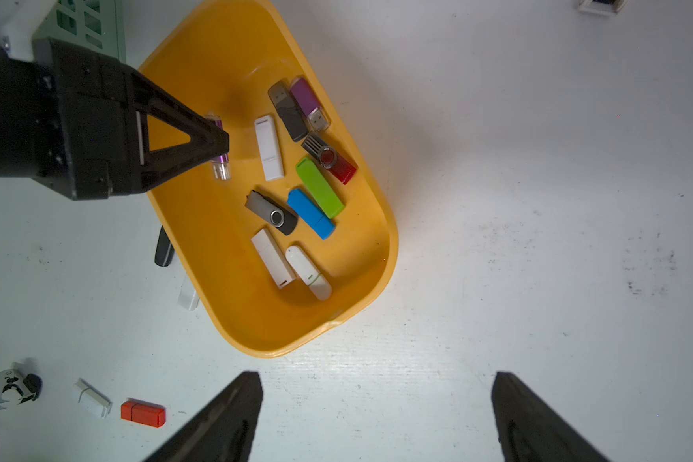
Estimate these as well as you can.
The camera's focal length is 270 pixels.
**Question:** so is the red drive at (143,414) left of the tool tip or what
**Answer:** Yep.

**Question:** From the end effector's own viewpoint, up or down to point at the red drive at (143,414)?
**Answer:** It has to go down to point at the red drive at (143,414).

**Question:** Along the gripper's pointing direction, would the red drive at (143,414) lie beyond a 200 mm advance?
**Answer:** Nope.

